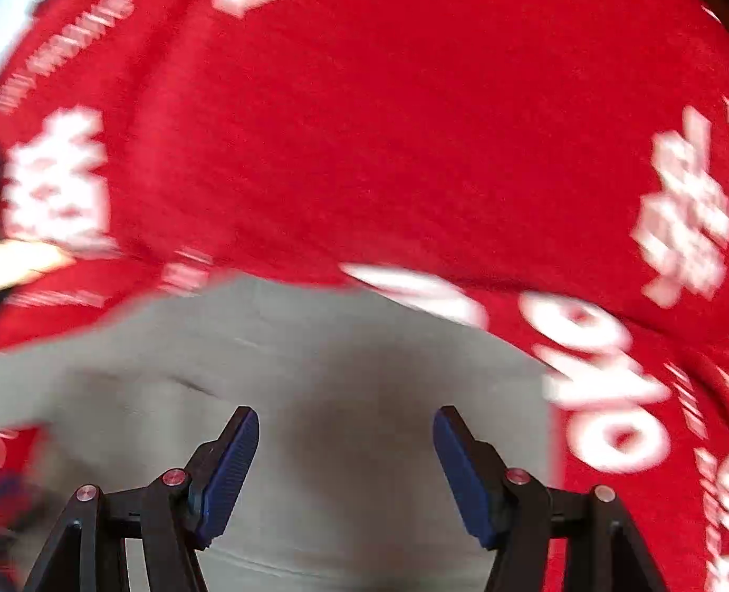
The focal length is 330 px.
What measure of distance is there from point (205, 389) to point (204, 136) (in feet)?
0.801

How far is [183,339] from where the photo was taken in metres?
0.259

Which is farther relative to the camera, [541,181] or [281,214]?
[281,214]

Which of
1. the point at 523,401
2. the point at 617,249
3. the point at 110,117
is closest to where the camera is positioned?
the point at 523,401

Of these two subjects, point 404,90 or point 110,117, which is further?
point 110,117

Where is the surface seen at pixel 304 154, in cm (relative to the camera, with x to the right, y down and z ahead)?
(-5.1, -12.6, 26.3)

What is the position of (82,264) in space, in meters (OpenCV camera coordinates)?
(-0.471, -0.069, 0.391)

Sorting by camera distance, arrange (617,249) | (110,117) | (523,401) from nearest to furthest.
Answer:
(523,401) → (617,249) → (110,117)

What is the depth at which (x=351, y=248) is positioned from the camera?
0.320 meters

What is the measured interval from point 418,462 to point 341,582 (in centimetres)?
8.8

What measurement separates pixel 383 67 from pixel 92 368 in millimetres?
382

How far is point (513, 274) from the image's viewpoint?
299 mm

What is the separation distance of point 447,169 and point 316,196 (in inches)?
4.65

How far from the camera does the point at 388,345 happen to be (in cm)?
25.2

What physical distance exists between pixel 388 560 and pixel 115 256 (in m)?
0.547

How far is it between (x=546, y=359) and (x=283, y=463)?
0.220m

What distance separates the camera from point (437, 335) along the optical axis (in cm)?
25.7

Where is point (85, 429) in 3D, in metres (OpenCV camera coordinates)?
(-0.235, 0.106, 0.179)

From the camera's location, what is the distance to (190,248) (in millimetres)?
365

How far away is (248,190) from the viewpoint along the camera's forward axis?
294 mm

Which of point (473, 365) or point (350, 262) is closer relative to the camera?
point (473, 365)

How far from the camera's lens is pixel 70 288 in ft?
1.123

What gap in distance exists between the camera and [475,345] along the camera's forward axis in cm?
24.6
